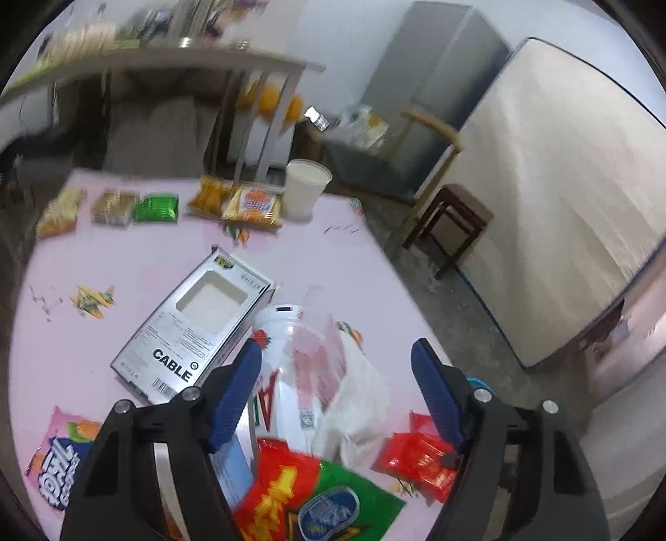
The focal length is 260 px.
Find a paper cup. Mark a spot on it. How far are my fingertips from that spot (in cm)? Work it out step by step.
Where the fingertips would meet: pixel (332, 348), depth ~ 13.1 cm
Paper cup: pixel (306, 181), depth ~ 36.4 cm
Ahead = object depth - fingertip depth = 36.4 - 13.1 = 23.3 cm
Right of the fingertips ~ -4.0 cm
Down from the fingertips ~ -18.5 cm
Distance = sqrt(ahead**2 + right**2 + down**2) = sqrt(23.3**2 + (-4.0)**2 + (-18.5)**2) = 30.0 cm
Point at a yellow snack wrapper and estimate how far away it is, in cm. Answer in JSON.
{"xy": [250, 207], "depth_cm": 36.9}
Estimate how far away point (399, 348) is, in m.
0.327
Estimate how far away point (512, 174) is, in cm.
111.5
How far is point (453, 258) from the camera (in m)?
1.232
